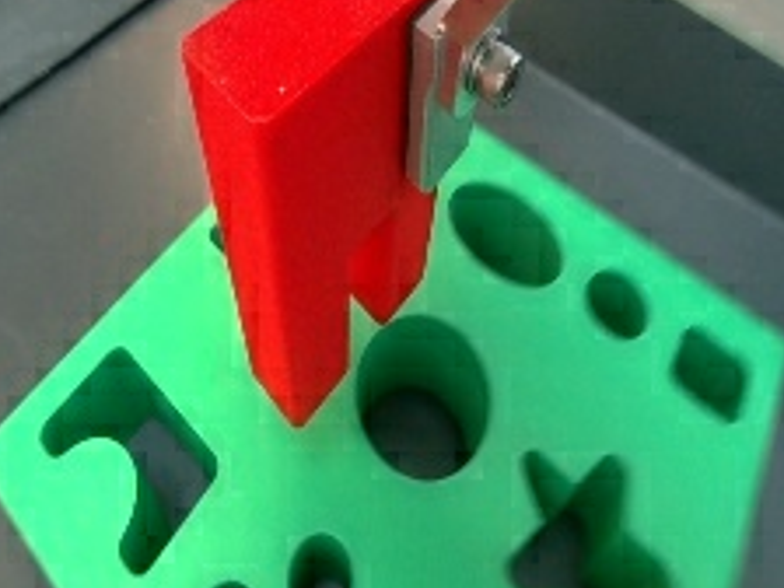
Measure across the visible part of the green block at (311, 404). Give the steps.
Real size ≈ 29.4 cm
Endpoints: (22, 404), (778, 404)
Apparent size = 778 − 22 = 756 px
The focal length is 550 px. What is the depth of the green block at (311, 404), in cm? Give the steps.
Depth = focal length × real size / apparent size = 550 × 29.4 / 756 = 21.4 cm
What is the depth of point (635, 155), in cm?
34.5
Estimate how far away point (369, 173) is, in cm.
13.3
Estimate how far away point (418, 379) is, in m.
0.26
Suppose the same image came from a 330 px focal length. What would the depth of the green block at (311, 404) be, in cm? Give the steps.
Depth = focal length × real size / apparent size = 330 × 29.4 / 756 = 12.8 cm
